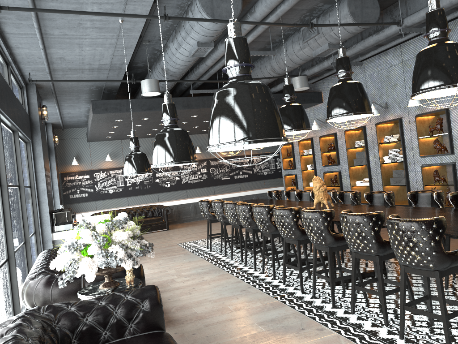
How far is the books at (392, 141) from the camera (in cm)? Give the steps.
Opposite edges: (384, 142), (398, 141)
True size ≈ 30.6 cm
Apparent size = √((398 - 384)² + (142 - 141)²) = 14 px
Focal length ≈ 400 px
Distance from the camera = focal length × true size / apparent size = 400 × 30.6 / 14 = 874.3 cm
